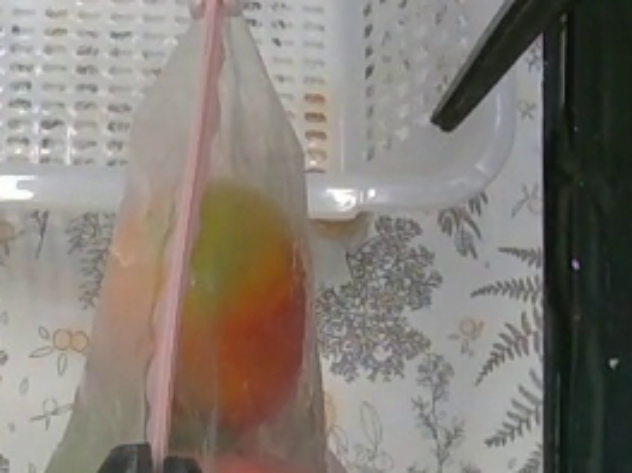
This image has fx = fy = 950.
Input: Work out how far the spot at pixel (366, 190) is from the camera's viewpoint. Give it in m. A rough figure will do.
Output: about 0.36 m
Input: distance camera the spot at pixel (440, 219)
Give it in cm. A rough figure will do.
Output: about 48 cm
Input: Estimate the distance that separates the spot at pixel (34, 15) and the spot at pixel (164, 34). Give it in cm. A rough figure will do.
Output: about 6 cm
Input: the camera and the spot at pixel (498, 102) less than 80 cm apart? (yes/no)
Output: yes
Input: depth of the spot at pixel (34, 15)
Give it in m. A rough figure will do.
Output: about 0.46 m
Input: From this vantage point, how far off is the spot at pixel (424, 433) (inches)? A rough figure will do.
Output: about 18 in
